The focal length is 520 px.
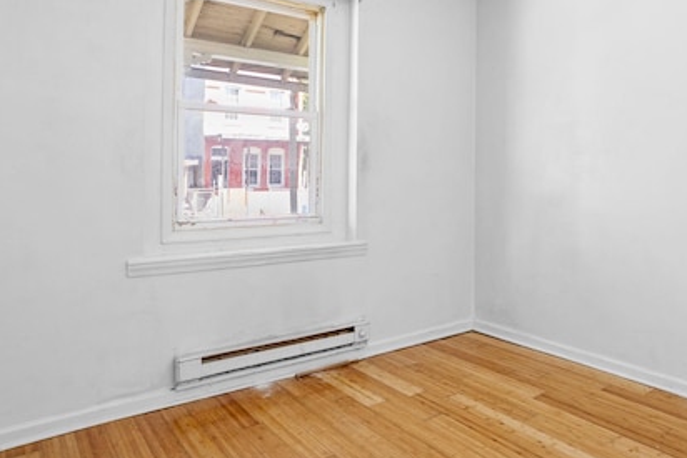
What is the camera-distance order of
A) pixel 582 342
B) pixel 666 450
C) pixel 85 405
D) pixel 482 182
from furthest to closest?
pixel 482 182 → pixel 582 342 → pixel 85 405 → pixel 666 450

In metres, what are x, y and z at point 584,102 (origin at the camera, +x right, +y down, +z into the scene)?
(1.61, -0.85, 3.26)

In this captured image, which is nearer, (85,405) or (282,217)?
(85,405)

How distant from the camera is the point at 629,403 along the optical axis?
9.09 ft

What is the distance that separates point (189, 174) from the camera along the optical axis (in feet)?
10.3

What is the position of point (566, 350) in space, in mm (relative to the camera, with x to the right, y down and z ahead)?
(1525, 829, 3482)

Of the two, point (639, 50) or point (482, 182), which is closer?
point (639, 50)

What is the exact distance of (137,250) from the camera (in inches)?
115

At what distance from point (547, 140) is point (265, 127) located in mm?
1941

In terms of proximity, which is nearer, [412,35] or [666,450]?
[666,450]

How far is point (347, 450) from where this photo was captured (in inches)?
97.1

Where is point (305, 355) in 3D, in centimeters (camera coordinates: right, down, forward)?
(-22, 79, 343)

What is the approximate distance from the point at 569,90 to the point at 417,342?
2.11 meters

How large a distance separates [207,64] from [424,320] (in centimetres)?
235

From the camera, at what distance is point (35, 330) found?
2724mm

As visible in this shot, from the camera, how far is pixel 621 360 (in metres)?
3.15

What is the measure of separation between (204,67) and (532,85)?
2239 millimetres

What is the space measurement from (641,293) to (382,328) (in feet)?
5.68

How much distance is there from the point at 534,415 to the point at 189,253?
6.78 ft

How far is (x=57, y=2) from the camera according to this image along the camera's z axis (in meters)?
2.63

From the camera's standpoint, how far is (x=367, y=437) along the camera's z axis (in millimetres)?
2572

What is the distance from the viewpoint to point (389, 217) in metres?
3.77

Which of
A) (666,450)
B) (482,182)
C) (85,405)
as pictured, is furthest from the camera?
(482,182)
